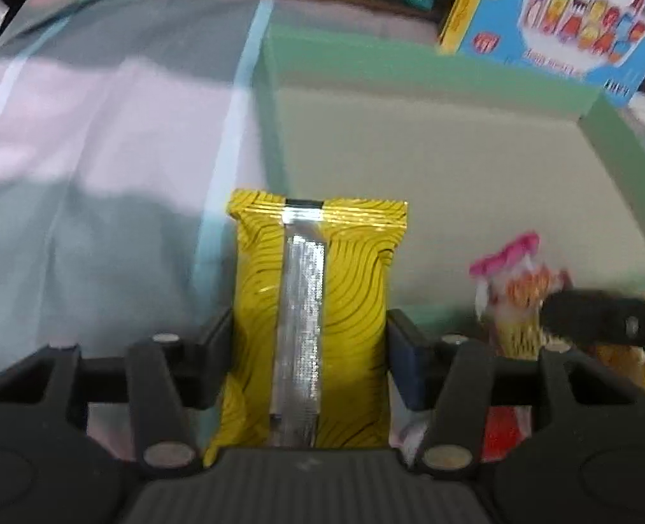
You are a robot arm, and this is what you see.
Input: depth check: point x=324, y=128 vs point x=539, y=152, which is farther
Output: point x=539, y=152
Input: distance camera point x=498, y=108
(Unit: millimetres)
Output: 442
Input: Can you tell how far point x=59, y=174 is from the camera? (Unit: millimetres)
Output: 267
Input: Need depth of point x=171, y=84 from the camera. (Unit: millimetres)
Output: 347
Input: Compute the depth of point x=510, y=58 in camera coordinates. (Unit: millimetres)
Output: 512
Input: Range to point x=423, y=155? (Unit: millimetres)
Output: 373
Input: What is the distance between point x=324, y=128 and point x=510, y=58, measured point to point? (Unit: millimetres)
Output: 312
